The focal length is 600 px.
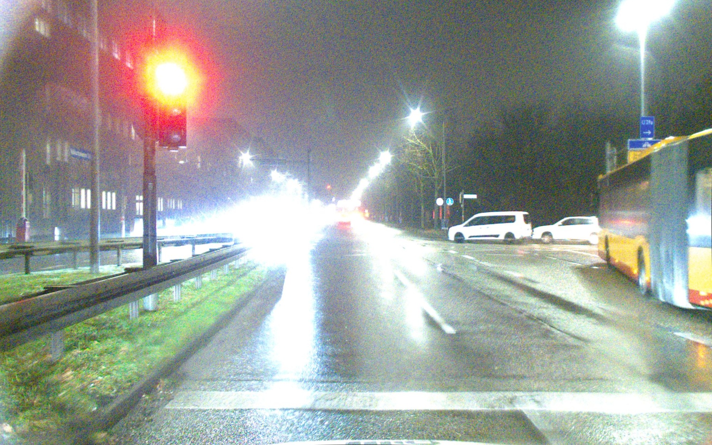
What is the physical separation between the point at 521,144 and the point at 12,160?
5122 centimetres

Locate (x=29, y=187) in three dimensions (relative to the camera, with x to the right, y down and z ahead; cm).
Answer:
(-2060, -185, 3708)

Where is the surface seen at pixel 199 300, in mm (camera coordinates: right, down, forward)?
(-2598, 1240, 9586)

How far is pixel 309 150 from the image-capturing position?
45148 mm

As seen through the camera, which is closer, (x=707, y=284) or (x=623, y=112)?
(x=707, y=284)

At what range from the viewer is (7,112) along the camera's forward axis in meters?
42.2

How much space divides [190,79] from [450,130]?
4869 centimetres

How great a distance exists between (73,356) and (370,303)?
6.14 meters

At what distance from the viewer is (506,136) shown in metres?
69.2

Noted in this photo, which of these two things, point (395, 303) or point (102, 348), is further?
point (395, 303)

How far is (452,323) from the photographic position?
8.78 meters

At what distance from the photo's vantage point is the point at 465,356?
22.7 ft

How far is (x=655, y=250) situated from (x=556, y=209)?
44168 mm

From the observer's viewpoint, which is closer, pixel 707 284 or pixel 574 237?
pixel 707 284

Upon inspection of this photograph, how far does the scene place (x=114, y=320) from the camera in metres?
7.40

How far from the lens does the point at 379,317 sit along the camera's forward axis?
9.36 m

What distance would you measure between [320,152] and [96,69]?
1148 inches

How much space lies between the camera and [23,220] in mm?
36905

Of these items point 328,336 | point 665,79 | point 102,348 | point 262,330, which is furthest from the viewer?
point 665,79

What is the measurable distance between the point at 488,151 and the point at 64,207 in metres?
47.9

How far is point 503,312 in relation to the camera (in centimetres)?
995

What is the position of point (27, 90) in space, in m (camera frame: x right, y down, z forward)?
(-25.21, -9.22, 45.23)

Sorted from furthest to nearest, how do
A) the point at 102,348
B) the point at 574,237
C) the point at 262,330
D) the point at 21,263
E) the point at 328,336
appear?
1. the point at 574,237
2. the point at 21,263
3. the point at 262,330
4. the point at 328,336
5. the point at 102,348
